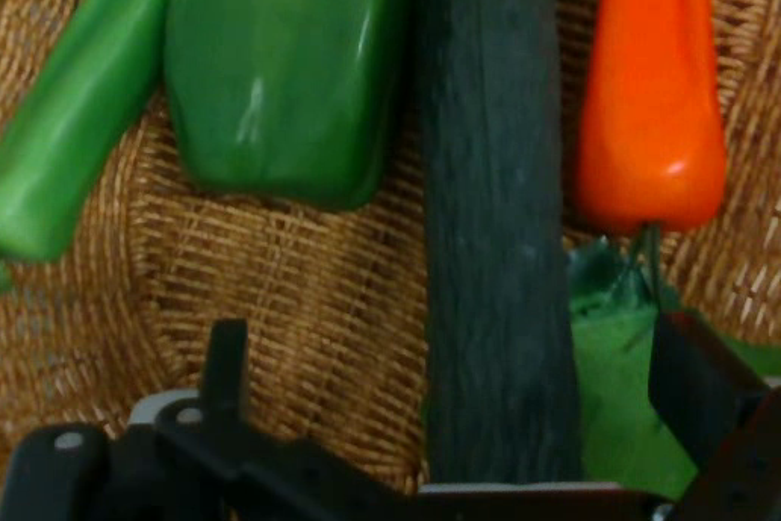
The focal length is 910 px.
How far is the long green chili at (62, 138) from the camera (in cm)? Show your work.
True size ≈ 2.9 cm
Opposite edges: (16, 111), (103, 163)
Size in the image = √((103 − 16)² + (163 − 111)²) = 101 px
Depth = focal length × true size ÷ size in the image = 910 × 2.9 ÷ 101 = 26.1 cm
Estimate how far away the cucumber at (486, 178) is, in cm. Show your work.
True size ≈ 3.3 cm
Opposite edges: (426, 180), (561, 177)
Size in the image = √((561 − 426)² + (180 − 177)²) = 135 px
Depth = focal length × true size ÷ size in the image = 910 × 3.3 ÷ 135 = 22.2 cm
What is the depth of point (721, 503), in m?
0.106
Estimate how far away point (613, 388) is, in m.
0.231
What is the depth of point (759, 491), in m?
0.108
